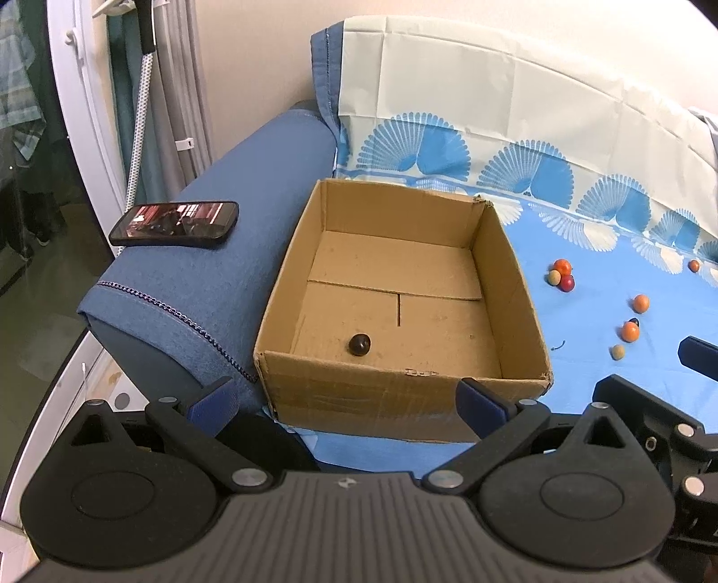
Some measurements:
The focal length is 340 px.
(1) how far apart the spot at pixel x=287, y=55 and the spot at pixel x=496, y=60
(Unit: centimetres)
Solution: 57.0 centimetres.
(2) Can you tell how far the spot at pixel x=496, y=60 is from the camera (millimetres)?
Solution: 552 millimetres.
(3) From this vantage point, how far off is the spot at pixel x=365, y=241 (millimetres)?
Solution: 553 millimetres.
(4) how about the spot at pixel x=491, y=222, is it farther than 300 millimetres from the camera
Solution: Yes.
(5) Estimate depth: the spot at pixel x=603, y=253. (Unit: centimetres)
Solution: 61.1 centimetres.
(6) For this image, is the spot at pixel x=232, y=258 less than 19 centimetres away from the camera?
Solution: No.
